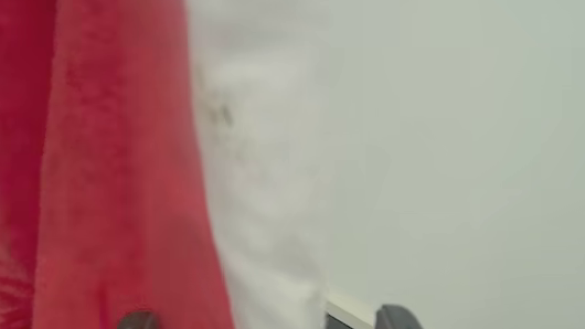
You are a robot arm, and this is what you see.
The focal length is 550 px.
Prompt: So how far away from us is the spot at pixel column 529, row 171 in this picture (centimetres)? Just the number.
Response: 59.5

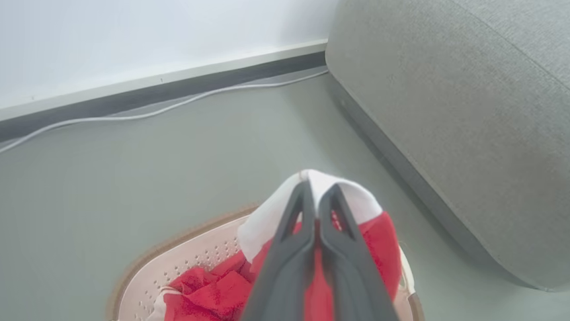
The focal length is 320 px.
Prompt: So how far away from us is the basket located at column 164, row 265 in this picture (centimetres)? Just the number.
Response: 37.5

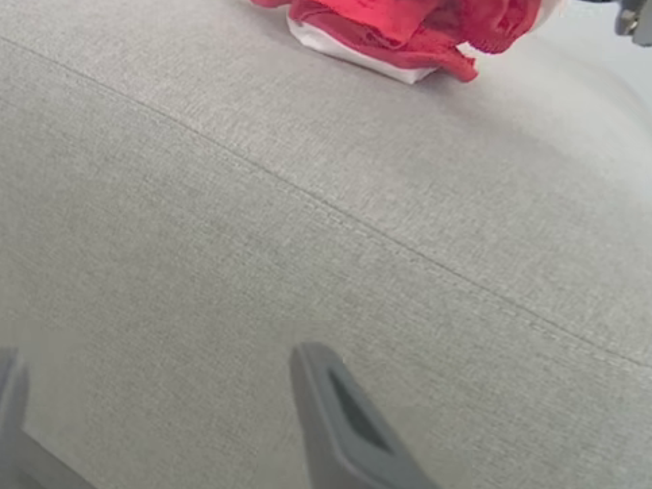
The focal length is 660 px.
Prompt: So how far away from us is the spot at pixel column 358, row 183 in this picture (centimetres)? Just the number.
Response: 32.6

